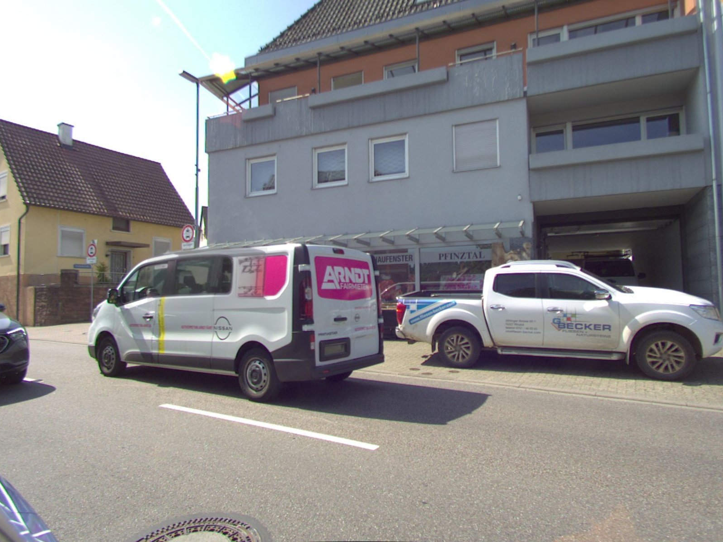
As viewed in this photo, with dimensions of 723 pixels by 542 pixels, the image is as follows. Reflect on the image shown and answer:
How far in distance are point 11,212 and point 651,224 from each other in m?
27.0

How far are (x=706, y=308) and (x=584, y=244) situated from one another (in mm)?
13825

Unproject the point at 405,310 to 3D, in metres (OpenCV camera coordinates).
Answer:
(0.50, 0.43, 5.09)

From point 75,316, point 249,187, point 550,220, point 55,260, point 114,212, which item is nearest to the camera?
point 550,220

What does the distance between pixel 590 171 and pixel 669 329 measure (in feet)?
16.2

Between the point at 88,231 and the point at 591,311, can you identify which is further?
the point at 88,231

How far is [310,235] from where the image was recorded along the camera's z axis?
1370 cm

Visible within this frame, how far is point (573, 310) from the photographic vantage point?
7.21m

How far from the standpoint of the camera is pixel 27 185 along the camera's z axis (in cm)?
2152

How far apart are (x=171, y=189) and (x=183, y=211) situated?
2338 millimetres

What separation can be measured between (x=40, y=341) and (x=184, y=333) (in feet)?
37.5

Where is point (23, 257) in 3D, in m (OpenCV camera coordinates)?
(-15.69, -0.63, 20.97)

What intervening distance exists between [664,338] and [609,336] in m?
0.73

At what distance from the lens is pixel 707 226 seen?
10.4 m

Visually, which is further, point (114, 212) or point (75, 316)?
point (114, 212)

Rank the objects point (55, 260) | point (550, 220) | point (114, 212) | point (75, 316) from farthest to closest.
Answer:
point (114, 212)
point (55, 260)
point (75, 316)
point (550, 220)

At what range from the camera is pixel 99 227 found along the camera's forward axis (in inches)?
934

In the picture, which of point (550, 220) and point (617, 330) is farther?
point (550, 220)

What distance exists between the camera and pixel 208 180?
1516 centimetres

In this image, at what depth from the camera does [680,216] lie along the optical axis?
39.3 ft

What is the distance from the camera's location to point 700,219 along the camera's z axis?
1081 centimetres

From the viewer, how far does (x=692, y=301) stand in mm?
6601

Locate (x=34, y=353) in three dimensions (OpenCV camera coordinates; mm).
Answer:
(-8206, 2012, 11343)
